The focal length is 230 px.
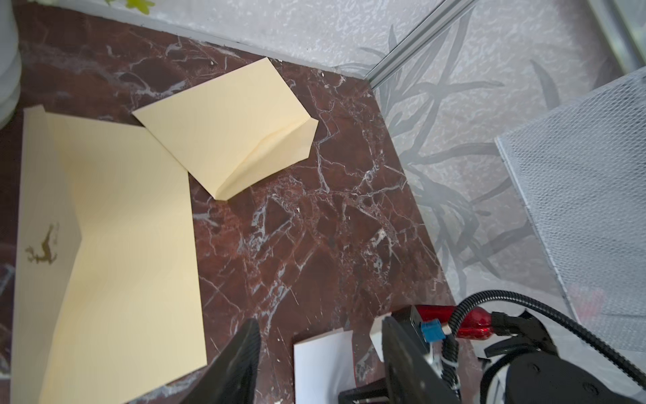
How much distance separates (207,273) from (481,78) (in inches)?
23.36

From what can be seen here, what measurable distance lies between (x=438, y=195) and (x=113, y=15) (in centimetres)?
63.7

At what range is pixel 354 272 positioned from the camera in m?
0.359

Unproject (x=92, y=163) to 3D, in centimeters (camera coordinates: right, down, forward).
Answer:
(-19.8, -3.0, 19.6)

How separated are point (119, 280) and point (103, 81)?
17.9 centimetres

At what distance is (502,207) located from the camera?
489 millimetres

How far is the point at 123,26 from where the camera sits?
24.5 cm

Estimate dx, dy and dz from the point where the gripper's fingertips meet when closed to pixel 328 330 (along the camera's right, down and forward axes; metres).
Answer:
(0.010, 0.109, 0.204)

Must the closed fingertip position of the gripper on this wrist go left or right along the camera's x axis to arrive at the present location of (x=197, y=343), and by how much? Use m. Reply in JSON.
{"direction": "left", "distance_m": 0.114}

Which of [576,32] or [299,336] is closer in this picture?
[299,336]

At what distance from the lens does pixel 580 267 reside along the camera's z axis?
0.362m

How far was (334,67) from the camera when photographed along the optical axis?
0.513 m

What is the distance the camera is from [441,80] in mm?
519

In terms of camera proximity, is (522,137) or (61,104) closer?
(61,104)

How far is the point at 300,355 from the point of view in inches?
10.27

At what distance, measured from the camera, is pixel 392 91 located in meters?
0.597

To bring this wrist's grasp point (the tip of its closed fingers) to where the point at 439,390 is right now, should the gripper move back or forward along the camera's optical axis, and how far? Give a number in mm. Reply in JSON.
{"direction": "back", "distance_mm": 35}

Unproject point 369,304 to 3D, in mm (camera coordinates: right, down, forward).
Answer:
(76, 154, 359)

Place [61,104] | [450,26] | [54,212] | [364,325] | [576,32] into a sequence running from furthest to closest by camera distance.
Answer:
[450,26] → [576,32] → [364,325] → [61,104] → [54,212]

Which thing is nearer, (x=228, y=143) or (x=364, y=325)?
(x=228, y=143)

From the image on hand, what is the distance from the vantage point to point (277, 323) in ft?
0.848

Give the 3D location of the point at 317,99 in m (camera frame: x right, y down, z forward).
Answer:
(-0.008, -0.176, 0.423)

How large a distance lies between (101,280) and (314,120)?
0.326 m

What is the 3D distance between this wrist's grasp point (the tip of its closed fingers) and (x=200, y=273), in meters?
0.178

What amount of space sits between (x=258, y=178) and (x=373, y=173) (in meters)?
0.263

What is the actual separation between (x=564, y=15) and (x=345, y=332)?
1.967 ft

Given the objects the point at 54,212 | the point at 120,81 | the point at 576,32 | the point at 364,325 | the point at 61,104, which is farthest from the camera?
the point at 576,32
